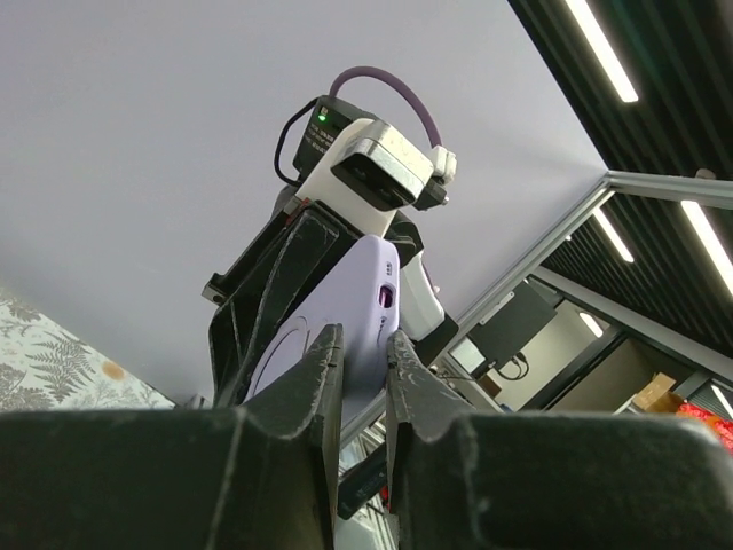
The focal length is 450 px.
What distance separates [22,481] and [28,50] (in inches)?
34.95

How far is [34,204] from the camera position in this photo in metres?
0.73

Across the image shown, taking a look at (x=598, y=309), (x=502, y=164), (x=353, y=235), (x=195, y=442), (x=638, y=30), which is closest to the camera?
(x=195, y=442)

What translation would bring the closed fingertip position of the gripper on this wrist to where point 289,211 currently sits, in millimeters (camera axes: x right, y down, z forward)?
(-43, -58, 106)

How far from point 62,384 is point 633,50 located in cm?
265.7

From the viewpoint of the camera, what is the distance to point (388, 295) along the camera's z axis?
6.47 inches

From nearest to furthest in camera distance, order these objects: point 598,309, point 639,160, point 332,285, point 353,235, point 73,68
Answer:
point 332,285, point 353,235, point 73,68, point 639,160, point 598,309

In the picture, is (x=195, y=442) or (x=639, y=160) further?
(x=639, y=160)

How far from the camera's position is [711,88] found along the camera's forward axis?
6.546 feet

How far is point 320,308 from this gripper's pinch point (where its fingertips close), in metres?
0.05

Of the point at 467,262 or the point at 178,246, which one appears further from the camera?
the point at 467,262

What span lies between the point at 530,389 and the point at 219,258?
16.023 ft

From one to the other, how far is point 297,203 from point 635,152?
3.06 m

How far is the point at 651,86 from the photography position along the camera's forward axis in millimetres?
2271

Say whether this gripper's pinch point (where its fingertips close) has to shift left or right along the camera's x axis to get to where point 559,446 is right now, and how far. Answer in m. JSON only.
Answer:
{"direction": "right", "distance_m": 0.016}

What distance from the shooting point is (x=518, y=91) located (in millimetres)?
841

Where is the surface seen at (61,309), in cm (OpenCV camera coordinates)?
(-53.0, 5.3, 76.4)

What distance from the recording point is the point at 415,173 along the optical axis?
9.05 inches

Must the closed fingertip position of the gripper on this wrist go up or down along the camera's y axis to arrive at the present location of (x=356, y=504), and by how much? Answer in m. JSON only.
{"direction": "down", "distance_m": 0.464}

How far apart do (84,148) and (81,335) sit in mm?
313

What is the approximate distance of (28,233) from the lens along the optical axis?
29.17 inches

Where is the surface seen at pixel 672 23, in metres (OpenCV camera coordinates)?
(1.330, -1.115, 1.929)

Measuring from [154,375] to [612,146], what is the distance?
3.00m

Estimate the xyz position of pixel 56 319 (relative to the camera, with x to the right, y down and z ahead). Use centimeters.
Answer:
(-52.3, 6.7, 74.2)

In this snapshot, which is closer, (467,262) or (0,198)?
(0,198)

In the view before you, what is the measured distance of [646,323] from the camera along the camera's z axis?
4.44m

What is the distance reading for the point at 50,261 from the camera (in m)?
0.76
